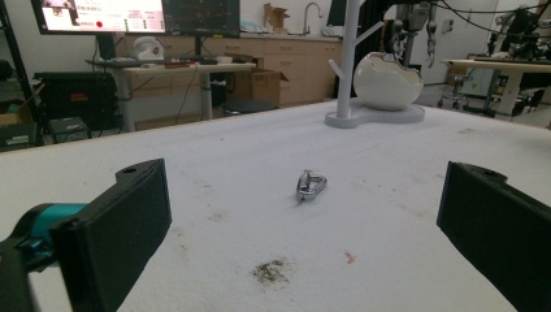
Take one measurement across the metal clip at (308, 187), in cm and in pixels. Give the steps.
True span ~ 2.2 cm
Edges: (298, 183), (318, 192)
Apparent span = sqrt((318 - 298)**2 + (192 - 183)**2) = 22 px
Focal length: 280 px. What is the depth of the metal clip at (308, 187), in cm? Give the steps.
Depth = focal length * true span / apparent span = 280 * 2.2 / 22 = 28.0 cm
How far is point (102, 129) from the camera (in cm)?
235.8
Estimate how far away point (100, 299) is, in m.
0.058
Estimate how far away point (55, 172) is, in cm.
29.5
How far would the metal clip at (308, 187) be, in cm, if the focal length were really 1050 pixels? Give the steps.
Depth = focal length * true span / apparent span = 1050 * 2.2 / 22 = 105.0 cm
